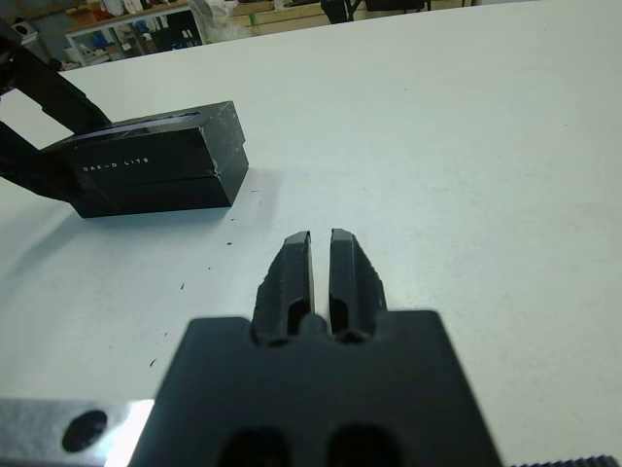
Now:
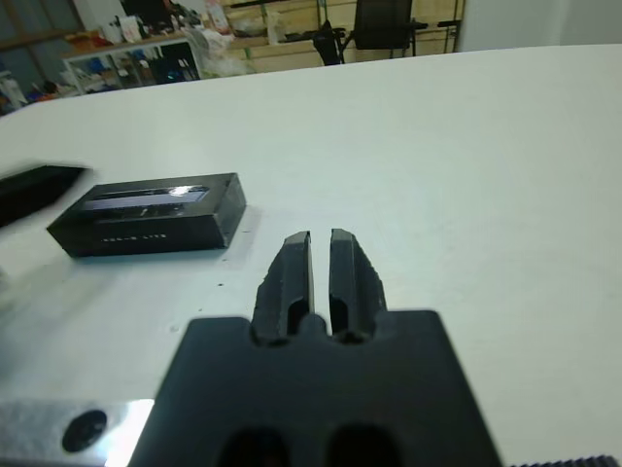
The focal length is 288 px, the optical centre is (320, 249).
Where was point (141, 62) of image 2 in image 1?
[144, 35]
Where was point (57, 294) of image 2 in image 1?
[66, 255]
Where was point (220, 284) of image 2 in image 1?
[228, 243]
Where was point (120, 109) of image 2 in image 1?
[123, 77]
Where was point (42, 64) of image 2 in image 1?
[45, 41]
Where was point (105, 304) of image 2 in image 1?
[113, 263]
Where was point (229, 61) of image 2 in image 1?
[234, 29]
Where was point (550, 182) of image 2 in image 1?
[575, 133]
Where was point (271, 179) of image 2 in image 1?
[277, 139]
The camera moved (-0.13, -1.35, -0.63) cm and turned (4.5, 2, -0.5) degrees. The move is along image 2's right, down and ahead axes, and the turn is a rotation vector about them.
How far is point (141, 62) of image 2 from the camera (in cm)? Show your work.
Match in image 1: (144, 35)
Lens distortion: small
With the camera's turn undone = (144, 35) rotated by (-4.5, -2, 0.5) degrees = (142, 63)
Parallax in x = 142 − 141 = 1 px, too small to triangulate
Estimated depth ≈ 312.8 cm
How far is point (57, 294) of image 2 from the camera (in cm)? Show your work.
Match in image 1: (66, 255)
Lens distortion: small
With the camera's turn undone = (66, 255) rotated by (-4.5, -2, 0.5) degrees = (46, 276)
Parallax in y = 276 − 294 = -18 px
Pixels from centre = 276 − 249 = 27 px
Depth = (focal length × move down − pixels from centre × move ahead) / parallax = (288 × (-1.35) − 27 × (-0.63)) / (-18) = (-388.8 − (-17.01)) / (-18) = -371.79 / (-18) = 20.7 cm
